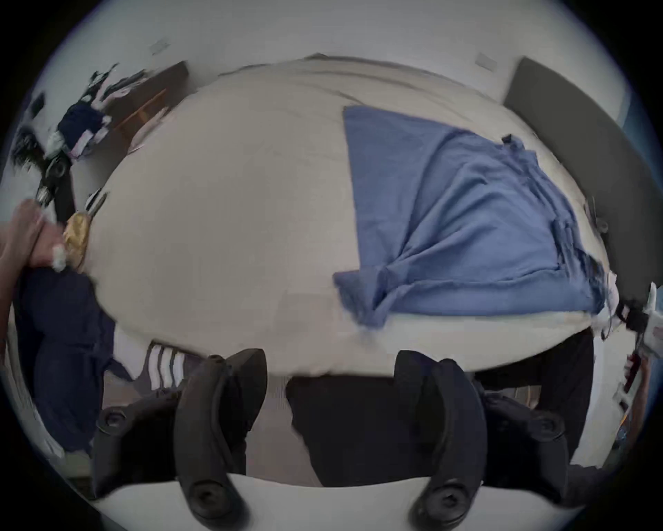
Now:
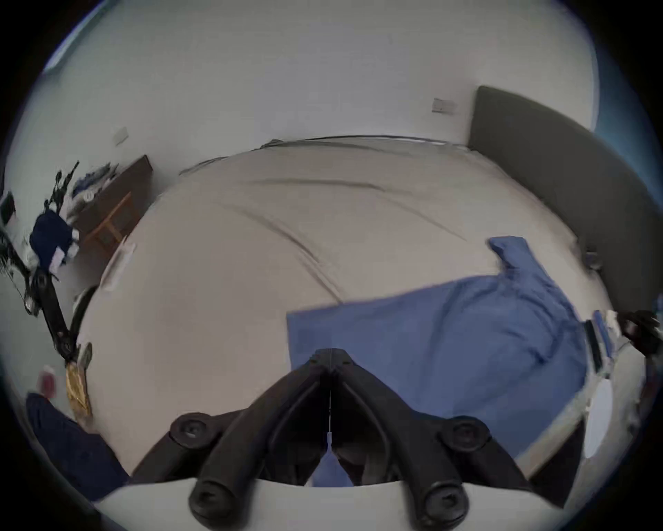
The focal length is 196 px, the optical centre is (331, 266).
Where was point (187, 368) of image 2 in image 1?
[229, 151]
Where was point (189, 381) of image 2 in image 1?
[228, 159]
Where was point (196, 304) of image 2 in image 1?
[248, 119]
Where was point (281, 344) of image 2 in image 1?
[332, 131]
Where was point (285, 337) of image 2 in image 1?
[336, 128]
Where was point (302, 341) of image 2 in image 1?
[351, 131]
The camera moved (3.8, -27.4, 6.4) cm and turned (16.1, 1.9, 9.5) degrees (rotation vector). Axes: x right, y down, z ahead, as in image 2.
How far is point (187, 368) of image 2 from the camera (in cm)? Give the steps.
Same point in image 1: (229, 151)
Lens distortion: too large to triangulate
Estimated depth ≈ 26.2 cm
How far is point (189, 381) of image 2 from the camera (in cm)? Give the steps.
Same point in image 1: (228, 159)
Lens distortion: too large to triangulate
Estimated depth ≈ 24.7 cm
